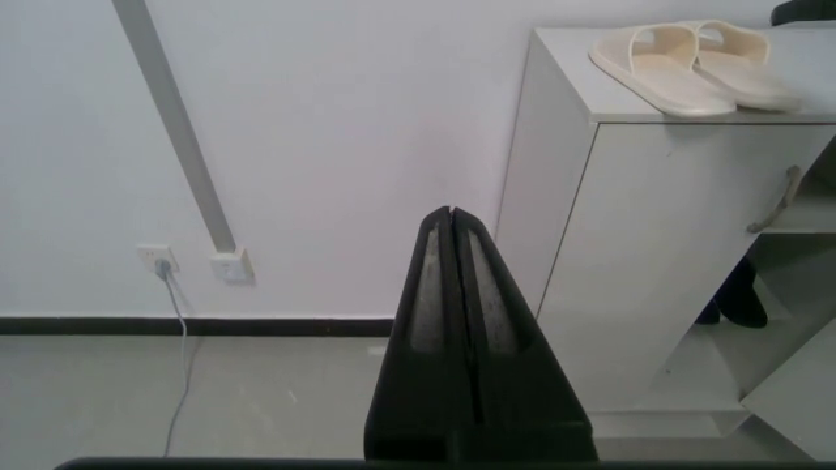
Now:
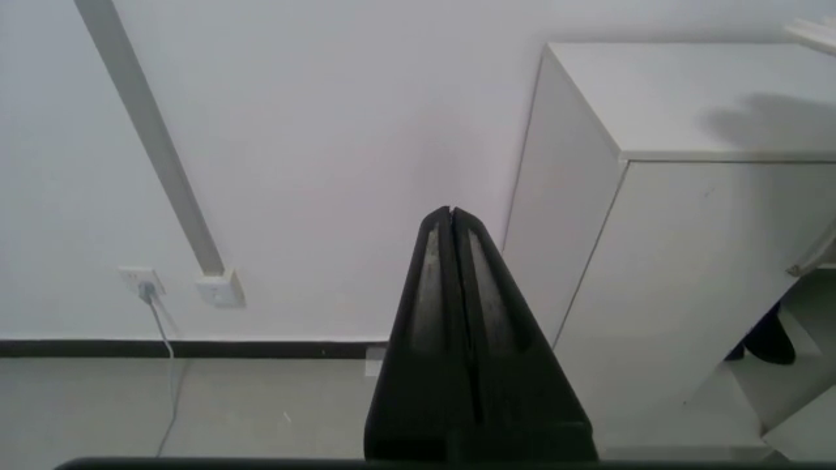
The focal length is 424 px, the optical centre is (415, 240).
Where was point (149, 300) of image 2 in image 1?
[165, 277]
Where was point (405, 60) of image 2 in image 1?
[406, 46]
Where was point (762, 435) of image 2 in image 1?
[740, 399]
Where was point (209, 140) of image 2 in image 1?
[225, 121]
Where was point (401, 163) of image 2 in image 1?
[403, 143]
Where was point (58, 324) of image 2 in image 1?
[76, 303]
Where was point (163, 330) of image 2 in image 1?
[178, 308]
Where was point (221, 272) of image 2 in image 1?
[233, 249]
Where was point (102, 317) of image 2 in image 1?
[119, 296]
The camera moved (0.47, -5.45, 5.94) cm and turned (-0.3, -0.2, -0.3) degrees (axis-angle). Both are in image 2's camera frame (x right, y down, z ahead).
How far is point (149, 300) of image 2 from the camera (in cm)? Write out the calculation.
Match in image 1: (165, 277)
Lens distortion: small
Corrected for the turn = (165, 277) rotated by (0.3, 0.2, 0.3) degrees = (167, 273)
Parallax in y = 273 − 300 = -27 px
Pixels from centre = 273 − 240 = 33 px
Depth = (focal length × move down − pixels from centre × move ahead) / parallax = (424 × (-5.45) − 33 × 5.94) / (-27) = (-2310.8 − 196.02) / (-27) = -2506.82 / (-27) = 92.8 cm
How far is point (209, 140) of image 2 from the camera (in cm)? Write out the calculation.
Match in image 1: (225, 121)
Lens distortion: small
Corrected for the turn = (225, 121) rotated by (0.3, 0.2, 0.3) degrees = (227, 118)
Parallax in y = 118 − 140 = -22 px
Pixels from centre = 118 − 240 = -122 px
Depth = (focal length × move down − pixels from centre × move ahead) / parallax = (424 × (-5.45) − (-122) × 5.94) / (-22) = (-2310.8 − (-724.68)) / (-22) = -1586.12 / (-22) = 72.1 cm
